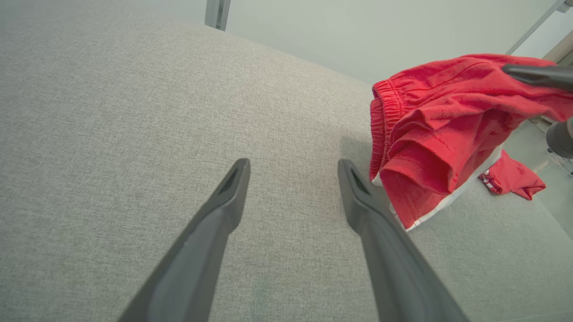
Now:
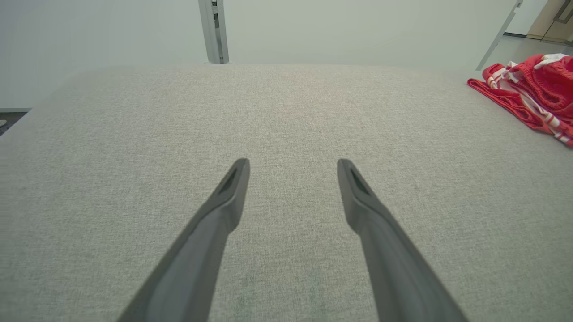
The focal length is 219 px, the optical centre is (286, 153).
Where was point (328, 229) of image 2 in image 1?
[273, 197]
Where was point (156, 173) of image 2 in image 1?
[123, 107]
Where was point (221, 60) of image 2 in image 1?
[217, 28]
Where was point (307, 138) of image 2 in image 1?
[277, 119]
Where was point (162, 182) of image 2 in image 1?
[128, 116]
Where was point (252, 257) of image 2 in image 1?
[197, 203]
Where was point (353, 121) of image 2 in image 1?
[322, 117]
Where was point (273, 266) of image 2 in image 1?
hidden
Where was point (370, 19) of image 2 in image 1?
[367, 38]
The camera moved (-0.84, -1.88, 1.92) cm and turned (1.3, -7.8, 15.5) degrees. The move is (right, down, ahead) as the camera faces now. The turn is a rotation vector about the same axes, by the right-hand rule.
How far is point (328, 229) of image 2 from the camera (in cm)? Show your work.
Match in image 1: (273, 197)
Lens distortion: small
Without the rotation = (273, 197) rotated by (-1.3, 7.8, -15.5) degrees = (316, 200)
Disparity in y = 200 - 229 = -29 px
Pixels from centre = 200 - 153 = 47 px
Depth = (focal length · move down - pixels from centre · move ahead) / disparity = (219 · (-1.88) - 47 · 1.92) / (-29) = (-411.72 - 90.24) / (-29) = -501.96 / (-29) = 17.3 cm
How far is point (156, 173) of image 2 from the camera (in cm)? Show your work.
Match in image 1: (123, 107)
Lens distortion: small
Without the rotation = (123, 107) rotated by (-1.3, 7.8, -15.5) degrees = (160, 153)
Disparity in y = 153 - 173 = -20 px
Pixels from centre = 153 - 153 = 0 px
Depth = (focal length · move down - pixels from centre · move ahead) / disparity = (219 · (-1.88) - 0 · 1.92) / (-20) = (-411.72 - 0) / (-20) = -411.72 / (-20) = 20.6 cm
